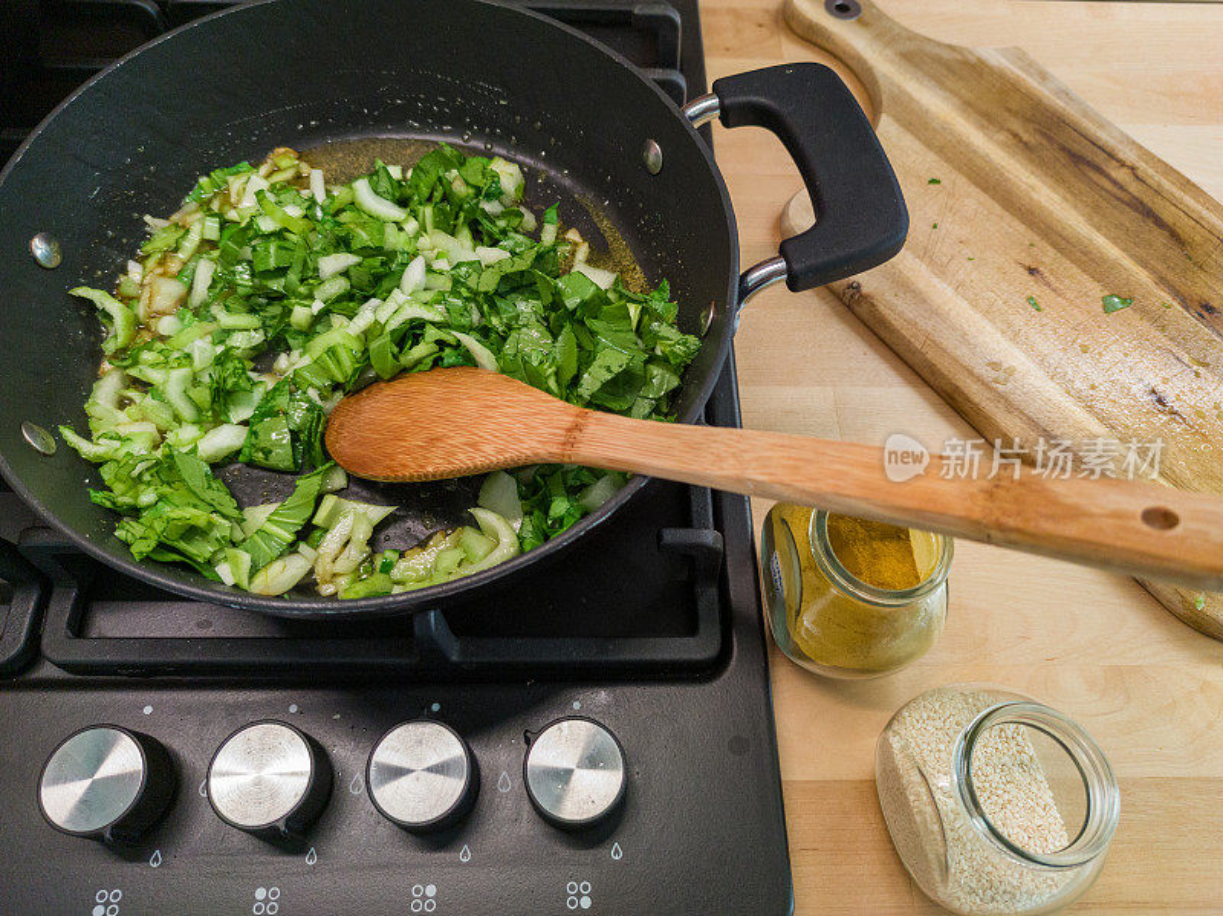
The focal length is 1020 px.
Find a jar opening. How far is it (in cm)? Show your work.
Pixel: (1035, 785)
Edge pixels: (973, 721), (1102, 851)
Size in the image = √((1102 - 973)² + (851 - 721)²) = 183 px
Real size ≈ 6.0 cm
Depth = focal length × real size / size in the image = 1020 × 6.0 / 183 = 33.4 cm
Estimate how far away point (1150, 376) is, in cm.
43.8
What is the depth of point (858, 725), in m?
0.381
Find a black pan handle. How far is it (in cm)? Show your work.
Pixel: (824, 170)
Edge pixels: (769, 69), (861, 271)
Size in the image = √((861 - 769)² + (271 - 69)²) = 222 px
Real size ≈ 8.4 cm
Depth = focal length × real size / size in the image = 1020 × 8.4 / 222 = 38.6 cm
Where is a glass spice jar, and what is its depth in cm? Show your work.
Pixel: (852, 591)
Edge pixels: (760, 560), (944, 620)
Size in the image = √((944 - 760)² + (620 - 560)²) = 194 px
Real size ≈ 6.8 cm
Depth = focal length × real size / size in the image = 1020 × 6.8 / 194 = 35.8 cm
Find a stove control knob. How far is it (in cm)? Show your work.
Pixel: (106, 783)
Edge pixels: (38, 797), (173, 771)
Size in the image = √((173 - 38)² + (797 - 771)²) = 137 px
Real size ≈ 4.4 cm
Depth = focal length × real size / size in the image = 1020 × 4.4 / 137 = 32.8 cm
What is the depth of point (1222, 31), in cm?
56.6
